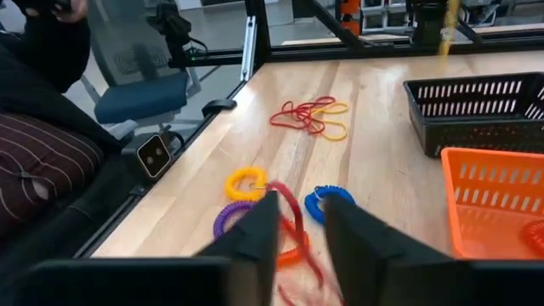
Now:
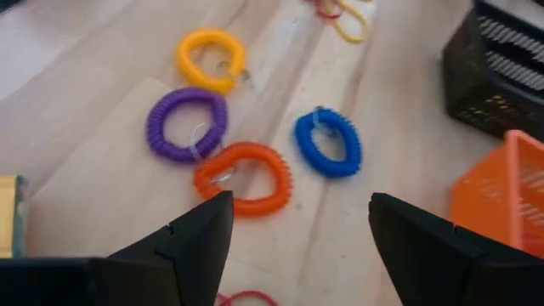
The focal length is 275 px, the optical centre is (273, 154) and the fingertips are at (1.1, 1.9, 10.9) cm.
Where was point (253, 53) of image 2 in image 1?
[271, 172]
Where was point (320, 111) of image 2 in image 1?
[319, 189]
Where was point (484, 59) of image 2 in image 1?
[421, 112]
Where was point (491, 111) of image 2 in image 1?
[448, 143]
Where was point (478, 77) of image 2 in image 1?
[423, 125]
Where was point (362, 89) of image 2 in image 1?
[351, 166]
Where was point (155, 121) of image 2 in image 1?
[217, 225]
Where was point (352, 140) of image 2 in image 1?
[348, 200]
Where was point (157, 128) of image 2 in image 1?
[219, 228]
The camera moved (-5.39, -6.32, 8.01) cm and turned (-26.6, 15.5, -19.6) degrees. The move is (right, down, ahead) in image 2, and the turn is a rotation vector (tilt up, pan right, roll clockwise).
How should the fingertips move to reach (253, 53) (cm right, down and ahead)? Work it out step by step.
In image 1: (271, 172)
Lens distortion: small
Corrected for the turn = (271, 172) rotated by (26.6, -15.5, 19.6) degrees = (208, 22)
Parallax in x = 208 - 253 = -45 px
Pixels from centre = 208 - 273 = -65 px
Depth = (focal length × move right - pixels from centre × move ahead) / parallax = (275 × (-5.39) - (-65) × 8.01) / (-45) = (-1482.25 - (-520.65)) / (-45) = -961.6 / (-45) = 21.4 cm
Right of the camera = (x - centre x) × depth / focal length = (253 - 273) × 21.4 / 275 = -1.6 cm
Down from the camera = (y - centre y) × depth / focal length = (53 - 154) × 21.4 / 275 = -7.9 cm
From the fingertips = (right, down, depth) - fingertips = (-1.6, -7.9, 21.4) - (1.1, 1.9, 10.9) = (-2.7, -9.8, 10.5) cm
Between the fingers? no
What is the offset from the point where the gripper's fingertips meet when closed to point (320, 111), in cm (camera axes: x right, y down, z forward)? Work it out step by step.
In image 1: (319, 189)
Lens distortion: small
Corrected for the turn = (319, 189) rotated by (26.6, -15.5, 19.6) degrees = (252, 60)
Parallax in x = 252 - 320 = -68 px
Pixels from centre = 252 - 273 = -21 px
Depth = (focal length × move right - pixels from centre × move ahead) / parallax = (275 × (-5.39) - (-21) × 8.01) / (-68) = (-1482.25 - (-168.21)) / (-68) = -1314.04 / (-68) = 19.3 cm
Right of the camera = (x - centre x) × depth / focal length = (320 - 273) × 19.3 / 275 = 3.3 cm
Down from the camera = (y - centre y) × depth / focal length = (111 - 154) × 19.3 / 275 = -3.0 cm
From the fingertips = (right, down, depth) - fingertips = (3.3, -3.0, 19.3) - (1.1, 1.9, 10.9) = (2.2, -4.9, 8.4) cm
Between the fingers? no
